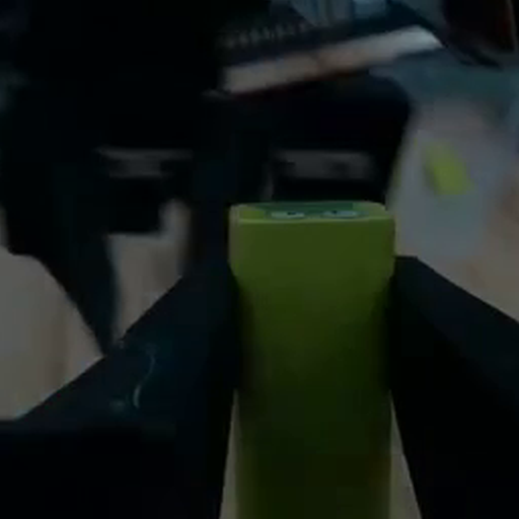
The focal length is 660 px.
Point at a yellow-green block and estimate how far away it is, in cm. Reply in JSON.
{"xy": [313, 252], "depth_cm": 9.0}
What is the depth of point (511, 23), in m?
2.79
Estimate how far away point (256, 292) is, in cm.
9.0
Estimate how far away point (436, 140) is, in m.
0.57
